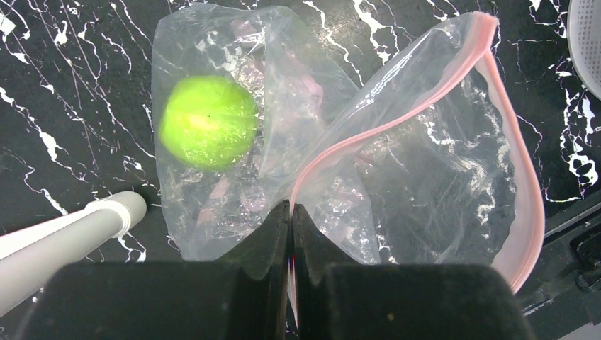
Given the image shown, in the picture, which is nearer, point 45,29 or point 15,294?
point 15,294

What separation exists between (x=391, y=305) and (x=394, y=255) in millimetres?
330

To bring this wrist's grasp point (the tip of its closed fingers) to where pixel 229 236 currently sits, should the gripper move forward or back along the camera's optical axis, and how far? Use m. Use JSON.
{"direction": "forward", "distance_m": 0.160}

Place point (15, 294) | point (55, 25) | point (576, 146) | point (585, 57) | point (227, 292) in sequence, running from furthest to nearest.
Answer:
point (576, 146), point (585, 57), point (55, 25), point (15, 294), point (227, 292)

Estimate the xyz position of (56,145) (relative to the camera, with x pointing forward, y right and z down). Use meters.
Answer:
(0.292, -0.230, -0.026)

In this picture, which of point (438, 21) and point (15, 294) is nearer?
point (15, 294)

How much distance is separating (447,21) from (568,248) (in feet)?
0.943

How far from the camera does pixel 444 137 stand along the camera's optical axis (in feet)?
1.011

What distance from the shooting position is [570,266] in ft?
1.136

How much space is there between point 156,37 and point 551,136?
15.86 inches

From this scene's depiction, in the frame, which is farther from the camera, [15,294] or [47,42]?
[47,42]

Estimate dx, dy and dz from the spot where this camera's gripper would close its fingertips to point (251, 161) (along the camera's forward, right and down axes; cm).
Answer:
(14.2, -3.8, -2.8)

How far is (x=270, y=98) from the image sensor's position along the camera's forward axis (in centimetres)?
28.4

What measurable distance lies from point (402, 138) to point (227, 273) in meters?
0.302

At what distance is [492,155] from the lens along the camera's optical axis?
31.3 centimetres

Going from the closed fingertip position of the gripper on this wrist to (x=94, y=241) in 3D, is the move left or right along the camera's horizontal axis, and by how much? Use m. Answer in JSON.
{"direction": "left", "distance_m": 0.144}

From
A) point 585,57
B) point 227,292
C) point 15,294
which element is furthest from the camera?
point 585,57

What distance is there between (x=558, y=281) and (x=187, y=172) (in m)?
0.431

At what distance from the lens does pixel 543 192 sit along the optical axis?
0.326m

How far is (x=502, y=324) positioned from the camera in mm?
29

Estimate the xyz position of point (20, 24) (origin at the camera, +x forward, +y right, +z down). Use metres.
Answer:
(0.270, -0.244, -0.132)

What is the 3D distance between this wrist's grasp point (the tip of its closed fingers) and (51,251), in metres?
0.150

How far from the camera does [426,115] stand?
1.003ft

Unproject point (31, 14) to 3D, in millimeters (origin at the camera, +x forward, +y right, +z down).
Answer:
(268, -233, -140)

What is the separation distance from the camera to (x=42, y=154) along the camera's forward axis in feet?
0.962

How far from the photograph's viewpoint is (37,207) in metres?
0.304

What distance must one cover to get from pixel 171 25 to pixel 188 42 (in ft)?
0.069
